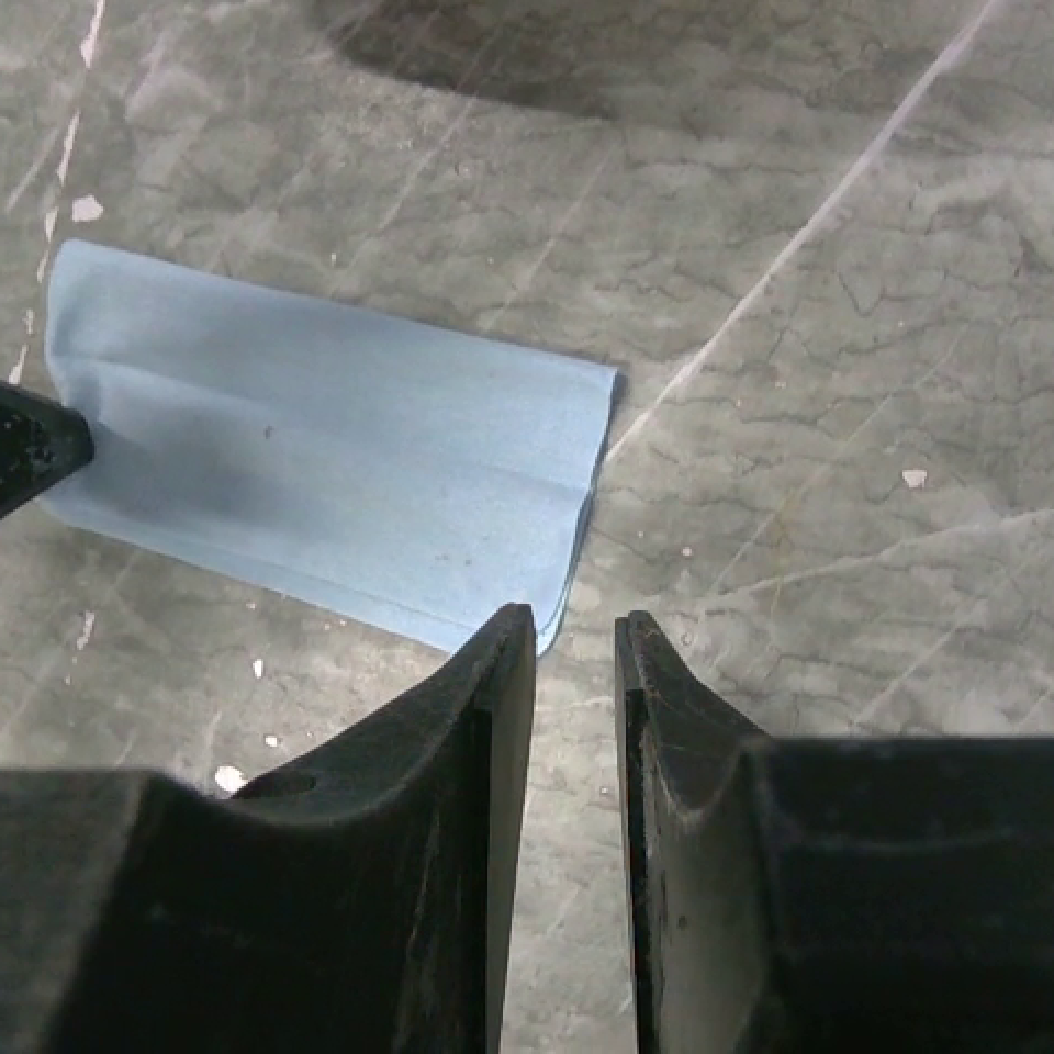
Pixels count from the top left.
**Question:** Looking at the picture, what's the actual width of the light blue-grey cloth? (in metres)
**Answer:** 0.068

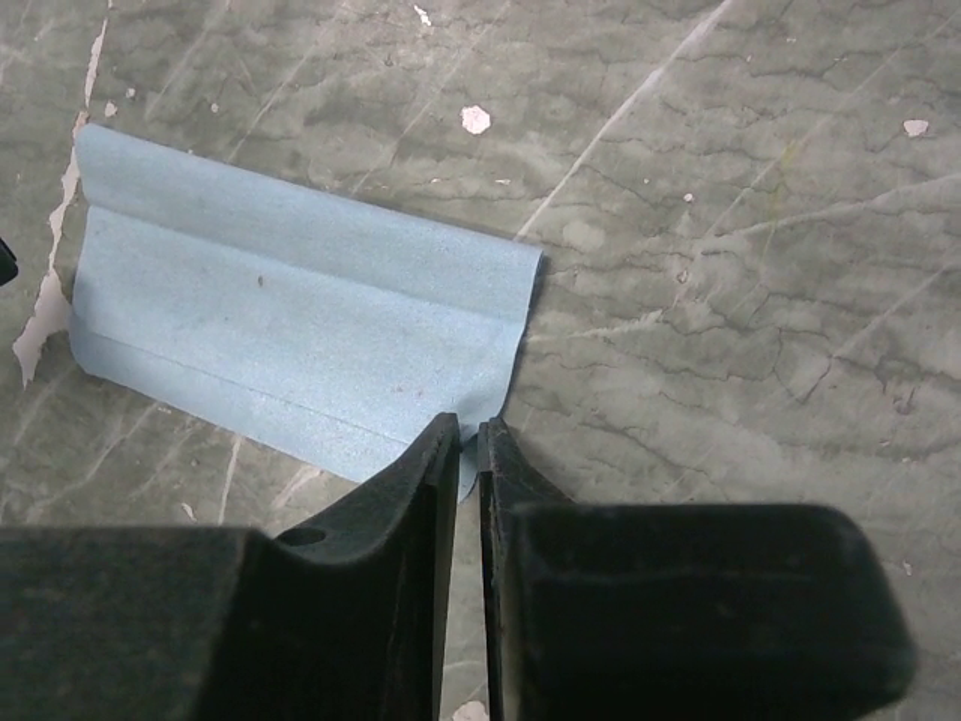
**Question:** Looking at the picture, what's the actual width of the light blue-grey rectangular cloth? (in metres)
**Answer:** 0.072

